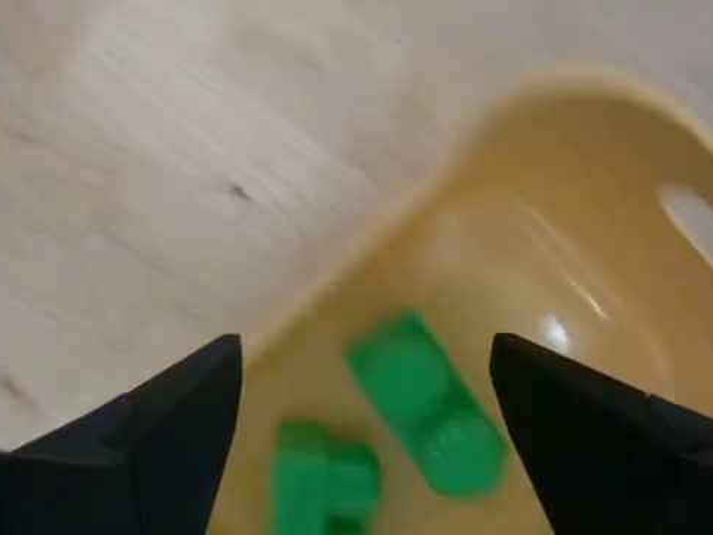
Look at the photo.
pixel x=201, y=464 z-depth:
7.9 centimeters
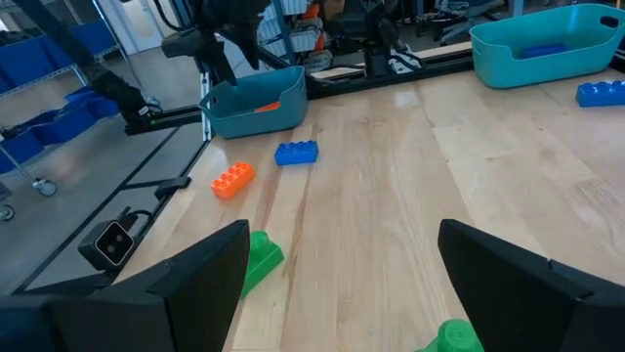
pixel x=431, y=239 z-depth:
31.1 centimeters
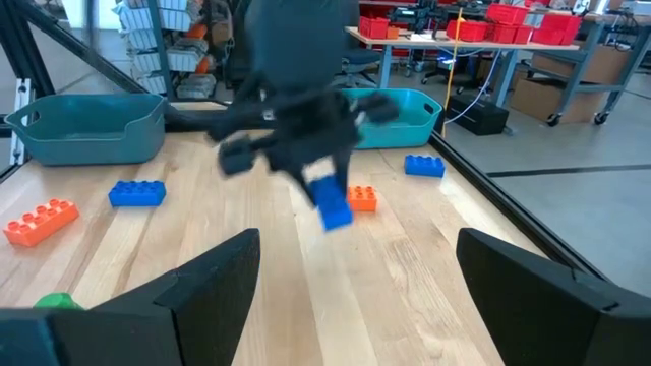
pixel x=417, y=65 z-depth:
400.0 centimeters
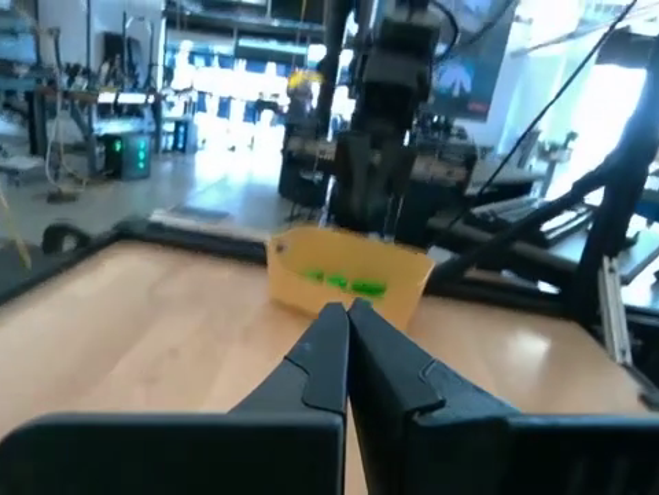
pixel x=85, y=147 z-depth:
452.4 centimeters
